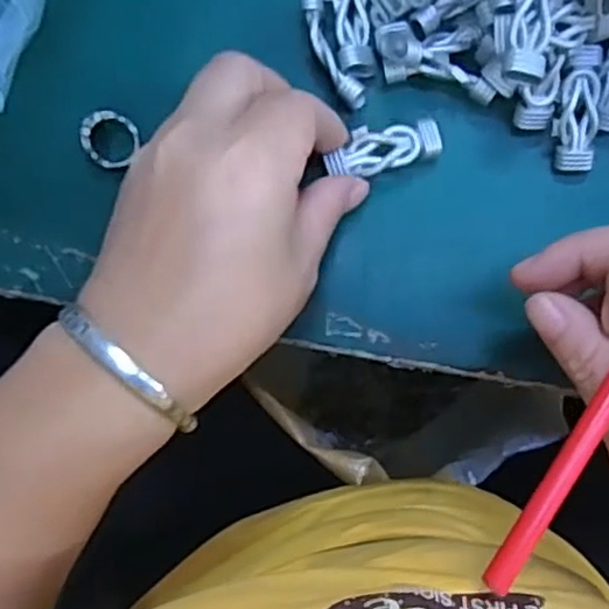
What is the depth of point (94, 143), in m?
0.279
